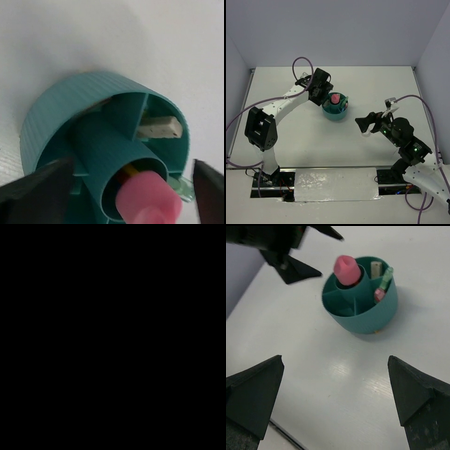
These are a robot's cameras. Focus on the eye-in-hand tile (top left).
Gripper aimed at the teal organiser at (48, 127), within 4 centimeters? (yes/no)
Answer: no
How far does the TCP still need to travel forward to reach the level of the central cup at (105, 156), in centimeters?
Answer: around 2.5 centimeters
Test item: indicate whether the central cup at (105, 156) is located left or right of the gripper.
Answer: left
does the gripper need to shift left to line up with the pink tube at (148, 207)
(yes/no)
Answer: no
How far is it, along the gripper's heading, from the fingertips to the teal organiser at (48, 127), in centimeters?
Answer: around 3.2 centimeters
